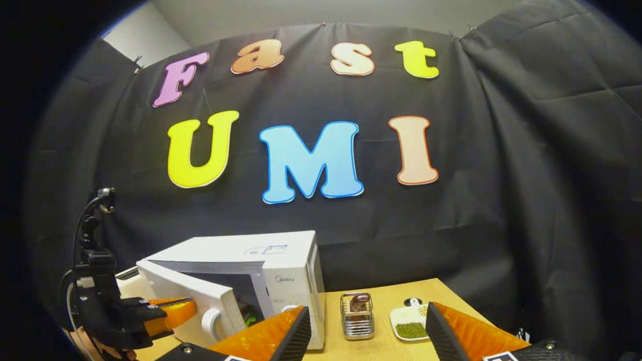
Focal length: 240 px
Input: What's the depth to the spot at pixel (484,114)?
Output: about 742 mm
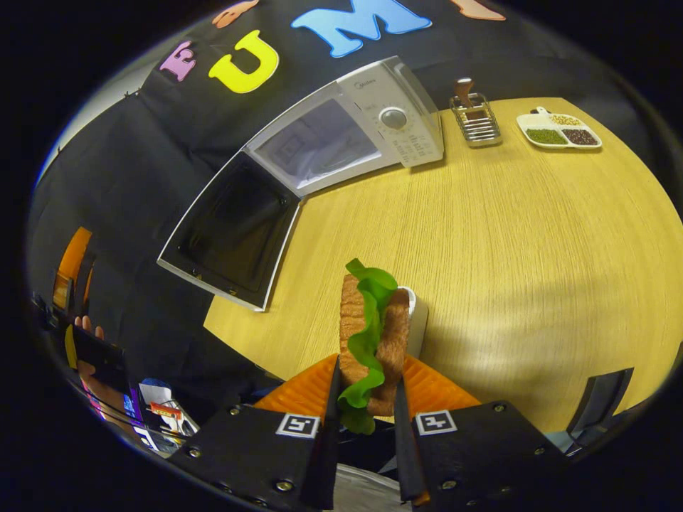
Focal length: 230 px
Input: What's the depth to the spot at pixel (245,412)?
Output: about 63 mm
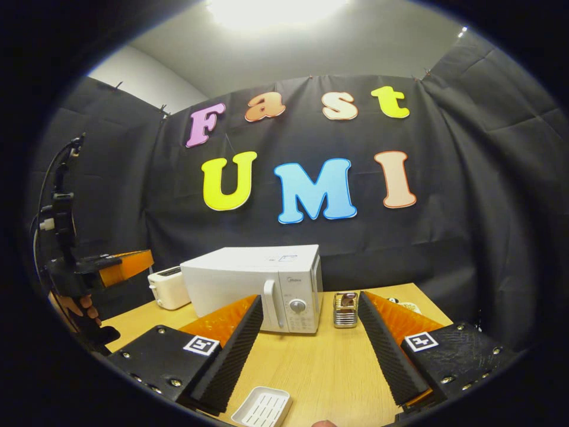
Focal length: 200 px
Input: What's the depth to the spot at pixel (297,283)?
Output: about 424 mm
